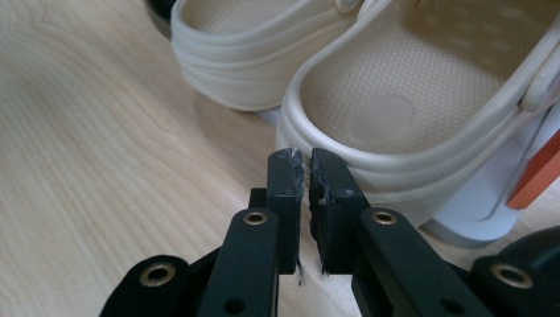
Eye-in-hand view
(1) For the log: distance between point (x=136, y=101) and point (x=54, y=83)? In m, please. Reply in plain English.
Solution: The distance from point (x=136, y=101) to point (x=54, y=83) is 0.078 metres.
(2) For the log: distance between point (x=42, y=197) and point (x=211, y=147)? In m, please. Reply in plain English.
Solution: The distance from point (x=42, y=197) to point (x=211, y=147) is 0.105 metres.
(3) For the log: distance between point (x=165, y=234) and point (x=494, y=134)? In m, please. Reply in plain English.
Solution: The distance from point (x=165, y=234) to point (x=494, y=134) is 0.154 metres.
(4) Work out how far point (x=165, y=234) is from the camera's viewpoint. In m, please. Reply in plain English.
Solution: The z-distance from the camera to point (x=165, y=234) is 0.156 metres.
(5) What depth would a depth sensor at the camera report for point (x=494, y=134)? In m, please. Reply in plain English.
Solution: The depth of point (x=494, y=134) is 0.093 metres.
